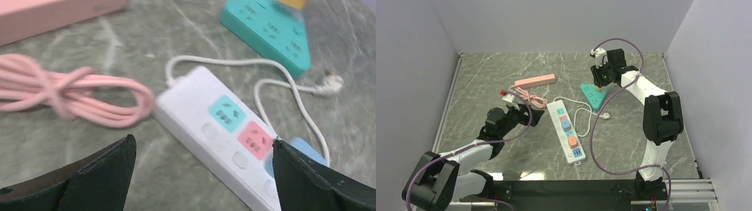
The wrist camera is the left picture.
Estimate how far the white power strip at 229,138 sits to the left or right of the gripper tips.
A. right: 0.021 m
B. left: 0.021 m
A
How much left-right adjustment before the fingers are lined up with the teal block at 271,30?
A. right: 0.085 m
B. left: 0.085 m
A
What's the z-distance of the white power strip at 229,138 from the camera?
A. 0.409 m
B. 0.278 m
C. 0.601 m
B
